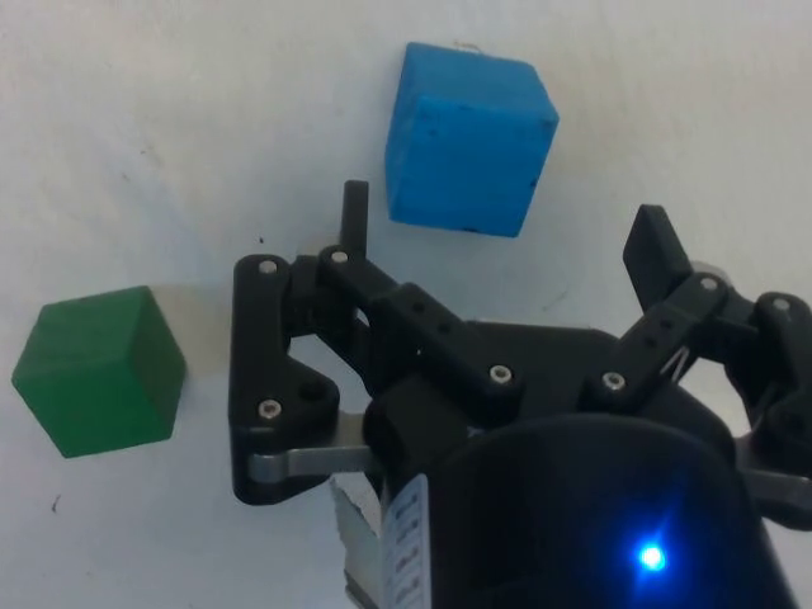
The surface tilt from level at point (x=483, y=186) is 2°.
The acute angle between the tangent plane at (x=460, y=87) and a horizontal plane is 89°.
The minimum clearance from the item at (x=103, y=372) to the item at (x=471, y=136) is 0.123 meters.
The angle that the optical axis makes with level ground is 52°.
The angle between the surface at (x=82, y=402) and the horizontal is 1°.
